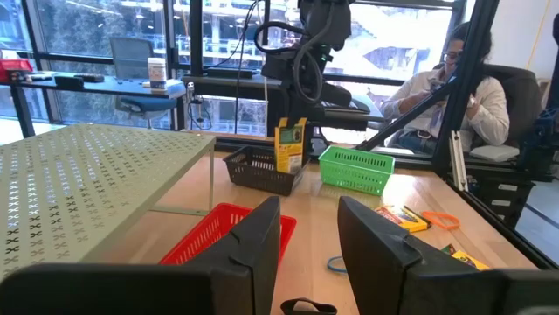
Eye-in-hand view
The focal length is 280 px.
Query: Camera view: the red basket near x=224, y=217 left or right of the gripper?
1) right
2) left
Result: 2)
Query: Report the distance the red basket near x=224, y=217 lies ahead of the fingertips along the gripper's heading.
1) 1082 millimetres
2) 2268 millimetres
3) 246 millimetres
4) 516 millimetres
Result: 3)
